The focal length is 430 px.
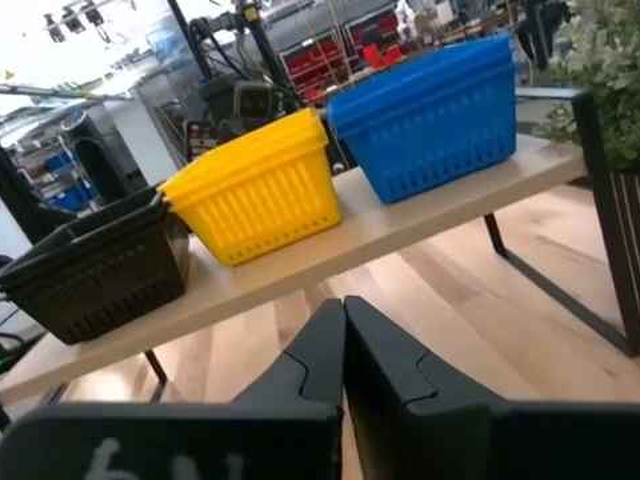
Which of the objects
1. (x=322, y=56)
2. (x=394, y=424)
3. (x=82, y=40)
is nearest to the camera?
(x=394, y=424)

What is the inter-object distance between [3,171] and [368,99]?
0.70 meters

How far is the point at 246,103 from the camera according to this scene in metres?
0.58

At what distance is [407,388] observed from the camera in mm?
61

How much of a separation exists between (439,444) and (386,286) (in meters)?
0.46

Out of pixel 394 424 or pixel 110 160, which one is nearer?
pixel 394 424

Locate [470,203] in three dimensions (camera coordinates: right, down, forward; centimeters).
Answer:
(8.5, -2.1, 25.1)

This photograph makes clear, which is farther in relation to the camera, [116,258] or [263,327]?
[263,327]

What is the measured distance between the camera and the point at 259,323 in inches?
20.88

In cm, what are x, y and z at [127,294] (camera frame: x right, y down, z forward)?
(-12.7, 3.6, 27.7)

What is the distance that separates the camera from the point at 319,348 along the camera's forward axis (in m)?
0.07

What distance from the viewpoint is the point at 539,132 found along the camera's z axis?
0.30 meters

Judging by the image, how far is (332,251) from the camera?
262 millimetres

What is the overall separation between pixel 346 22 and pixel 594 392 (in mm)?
4727

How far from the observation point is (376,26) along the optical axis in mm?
4444

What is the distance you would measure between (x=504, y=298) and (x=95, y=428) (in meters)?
0.41

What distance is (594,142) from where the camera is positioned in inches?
8.23

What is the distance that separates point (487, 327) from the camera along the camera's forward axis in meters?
0.37

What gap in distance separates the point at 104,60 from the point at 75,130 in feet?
6.15

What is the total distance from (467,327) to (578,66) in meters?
0.22

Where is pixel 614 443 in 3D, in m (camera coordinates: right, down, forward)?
(0.022, 0.016, 0.034)

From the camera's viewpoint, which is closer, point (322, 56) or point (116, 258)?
point (116, 258)

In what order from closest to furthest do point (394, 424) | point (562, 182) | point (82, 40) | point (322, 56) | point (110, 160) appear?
1. point (394, 424)
2. point (562, 182)
3. point (110, 160)
4. point (82, 40)
5. point (322, 56)
